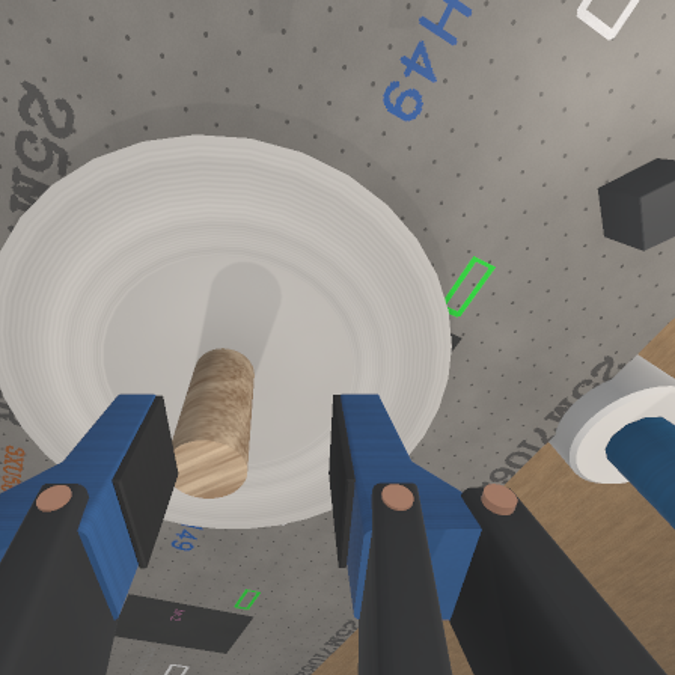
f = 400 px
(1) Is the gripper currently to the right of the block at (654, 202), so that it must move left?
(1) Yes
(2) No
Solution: 2
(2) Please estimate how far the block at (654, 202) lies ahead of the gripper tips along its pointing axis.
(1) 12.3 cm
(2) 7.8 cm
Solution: 1
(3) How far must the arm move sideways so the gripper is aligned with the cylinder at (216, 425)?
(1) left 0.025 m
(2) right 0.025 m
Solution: 1
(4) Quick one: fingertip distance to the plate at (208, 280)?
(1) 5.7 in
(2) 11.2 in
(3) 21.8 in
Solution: 1
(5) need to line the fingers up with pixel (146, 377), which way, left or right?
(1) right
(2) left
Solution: 2
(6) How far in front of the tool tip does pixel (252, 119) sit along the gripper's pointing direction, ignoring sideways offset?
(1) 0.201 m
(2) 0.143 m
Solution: 2
